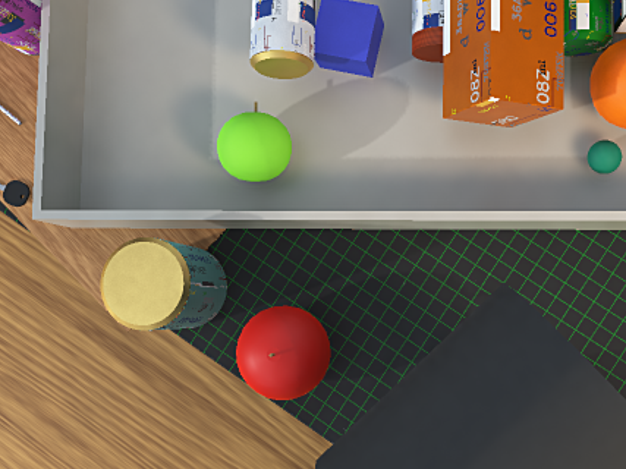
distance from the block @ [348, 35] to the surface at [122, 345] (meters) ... 1.000
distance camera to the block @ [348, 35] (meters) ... 0.737
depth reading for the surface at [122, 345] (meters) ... 1.587
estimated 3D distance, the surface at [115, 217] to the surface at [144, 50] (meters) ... 0.181
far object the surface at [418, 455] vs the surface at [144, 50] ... surface at [144, 50]
